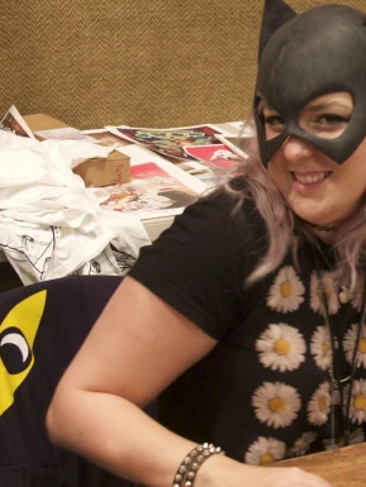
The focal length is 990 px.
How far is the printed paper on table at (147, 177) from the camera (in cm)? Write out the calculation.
Edges: (116, 149), (197, 198)
Actual size ≈ 19.6 cm
Apparent size = √((197 - 116)² + (198 - 149)²) = 95 px
Distance from the camera = focal length · actual size / apparent size = 990 · 19.6 / 95 = 204.3 cm
